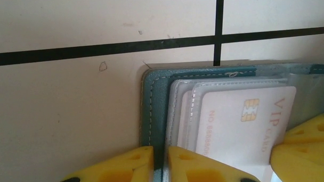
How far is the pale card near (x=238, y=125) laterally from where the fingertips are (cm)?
Right 3.8 centimetres.

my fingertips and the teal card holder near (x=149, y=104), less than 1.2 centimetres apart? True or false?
False.

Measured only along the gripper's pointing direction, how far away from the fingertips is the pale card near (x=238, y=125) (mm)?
12 millimetres.

